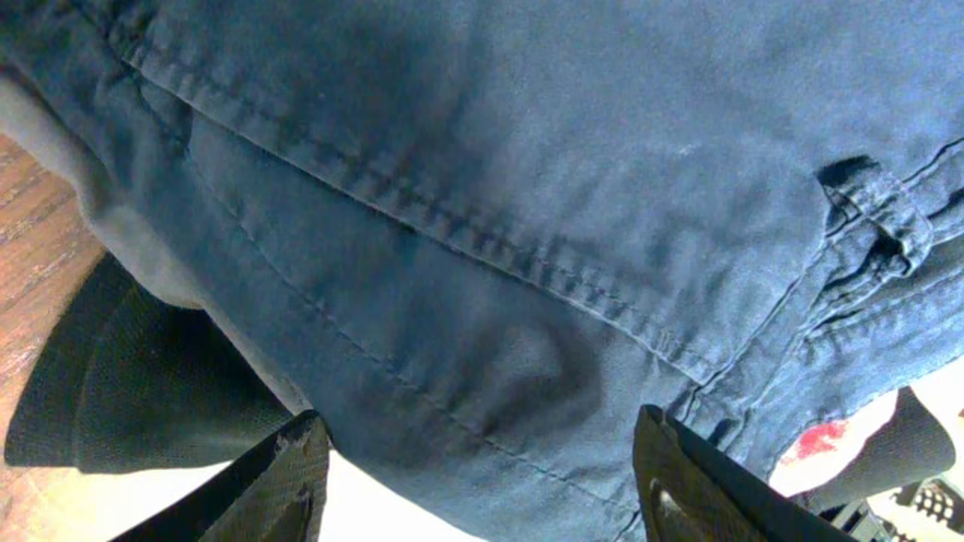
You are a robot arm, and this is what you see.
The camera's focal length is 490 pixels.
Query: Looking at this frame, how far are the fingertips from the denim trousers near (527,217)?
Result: approx. 5.0 centimetres
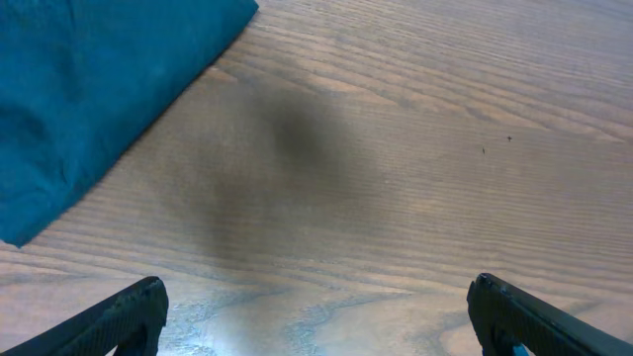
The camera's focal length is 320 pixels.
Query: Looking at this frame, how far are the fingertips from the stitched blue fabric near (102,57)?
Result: approx. 25.7 centimetres
